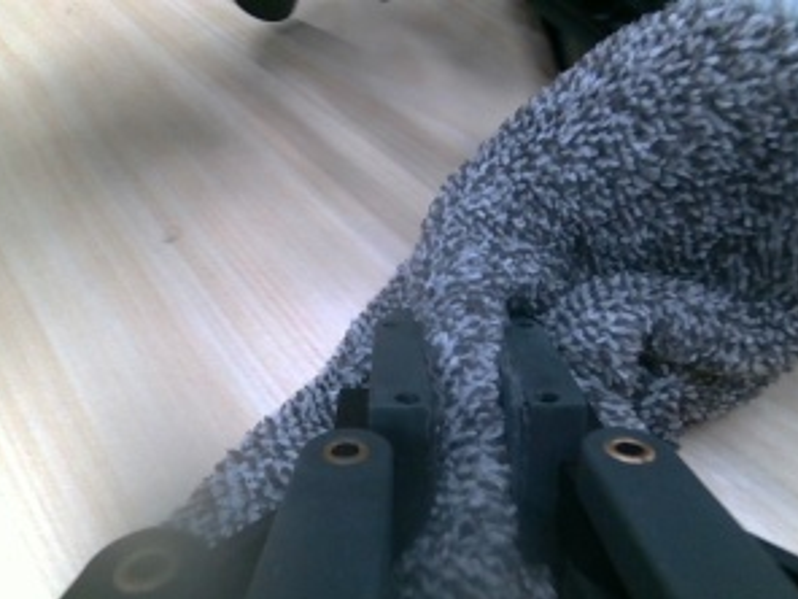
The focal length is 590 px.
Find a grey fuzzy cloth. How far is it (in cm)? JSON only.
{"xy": [721, 195], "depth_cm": 9.3}
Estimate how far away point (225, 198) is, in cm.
17.0
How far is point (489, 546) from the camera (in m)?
0.07
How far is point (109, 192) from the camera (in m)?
0.18
